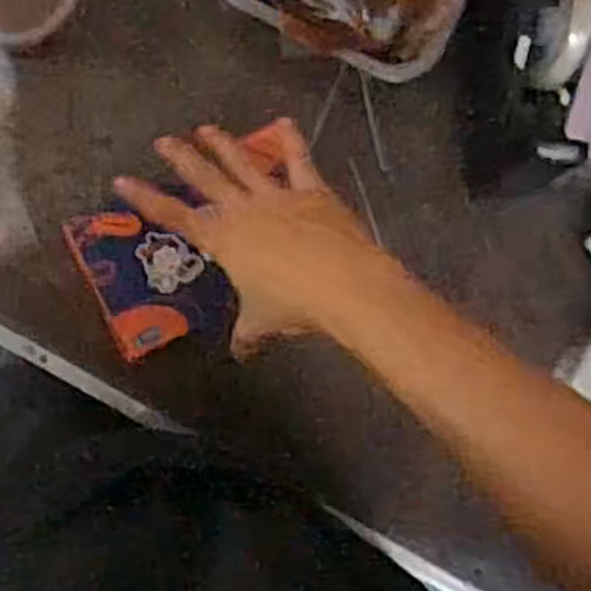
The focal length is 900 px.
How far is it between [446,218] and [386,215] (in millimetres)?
47

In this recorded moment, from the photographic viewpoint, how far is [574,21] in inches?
26.64

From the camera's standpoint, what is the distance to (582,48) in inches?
26.49

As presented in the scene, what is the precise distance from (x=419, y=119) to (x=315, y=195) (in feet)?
0.66

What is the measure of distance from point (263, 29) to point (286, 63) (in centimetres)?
3.2

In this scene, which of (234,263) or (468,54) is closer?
(234,263)

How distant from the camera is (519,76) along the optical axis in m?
0.70

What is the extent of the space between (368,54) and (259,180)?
17.2 cm

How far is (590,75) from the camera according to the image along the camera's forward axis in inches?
31.33

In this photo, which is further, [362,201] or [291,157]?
[362,201]

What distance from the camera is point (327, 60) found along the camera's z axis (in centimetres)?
69.0

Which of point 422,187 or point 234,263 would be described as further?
point 422,187

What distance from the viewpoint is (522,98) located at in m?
0.71

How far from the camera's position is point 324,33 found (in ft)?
2.25

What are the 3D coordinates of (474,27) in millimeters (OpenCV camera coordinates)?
(133, -205, 708)

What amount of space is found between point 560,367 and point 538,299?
0.189 ft

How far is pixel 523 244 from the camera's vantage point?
73.6 centimetres

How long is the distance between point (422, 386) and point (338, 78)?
26.9 centimetres

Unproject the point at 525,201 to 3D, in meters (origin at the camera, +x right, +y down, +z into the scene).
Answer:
(0.173, -0.074, 0.727)

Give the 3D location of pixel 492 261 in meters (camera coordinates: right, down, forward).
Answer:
(0.152, -0.028, 0.744)

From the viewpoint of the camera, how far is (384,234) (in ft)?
2.49
